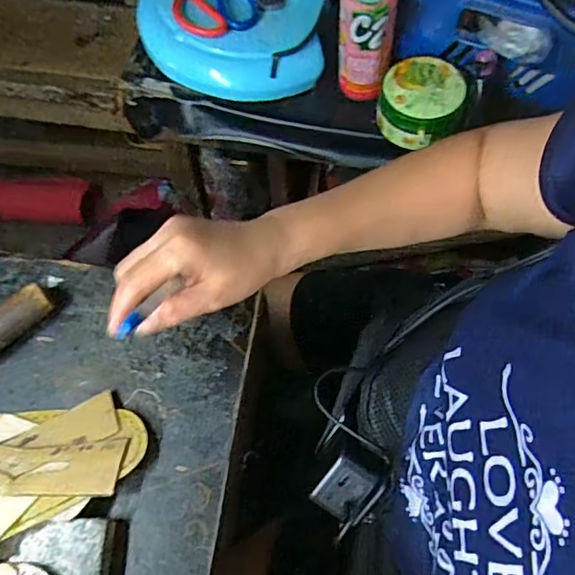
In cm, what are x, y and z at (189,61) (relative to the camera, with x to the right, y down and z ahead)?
(-12.0, -27.9, 63.2)

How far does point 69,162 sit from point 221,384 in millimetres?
1005

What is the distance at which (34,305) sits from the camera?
0.410 meters

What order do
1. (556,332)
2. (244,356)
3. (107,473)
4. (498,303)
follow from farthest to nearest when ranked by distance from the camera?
(244,356), (107,473), (498,303), (556,332)

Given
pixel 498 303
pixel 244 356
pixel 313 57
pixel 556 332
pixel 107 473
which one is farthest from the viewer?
pixel 313 57

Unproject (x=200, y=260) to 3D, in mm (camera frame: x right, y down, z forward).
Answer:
(-56, -17, 330)

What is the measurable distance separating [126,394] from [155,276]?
12.3 centimetres

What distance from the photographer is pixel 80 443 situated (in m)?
0.370

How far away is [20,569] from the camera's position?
332 mm

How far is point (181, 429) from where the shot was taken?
0.386 meters

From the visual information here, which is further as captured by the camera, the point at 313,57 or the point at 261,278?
the point at 313,57

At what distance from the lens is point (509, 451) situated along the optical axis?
26.0 centimetres

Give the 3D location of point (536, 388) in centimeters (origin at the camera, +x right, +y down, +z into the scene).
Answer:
(12.7, 5.2, 24.6)

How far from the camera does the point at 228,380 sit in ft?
1.315

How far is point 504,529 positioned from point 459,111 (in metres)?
0.453

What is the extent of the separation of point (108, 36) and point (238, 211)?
1.340 ft

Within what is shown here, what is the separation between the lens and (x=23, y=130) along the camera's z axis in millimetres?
1160

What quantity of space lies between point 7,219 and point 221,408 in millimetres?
1199

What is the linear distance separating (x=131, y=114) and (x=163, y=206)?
461 millimetres

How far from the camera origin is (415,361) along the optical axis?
1.349 feet

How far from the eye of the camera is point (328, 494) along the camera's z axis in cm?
40.3

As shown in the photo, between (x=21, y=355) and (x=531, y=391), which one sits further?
(x=21, y=355)
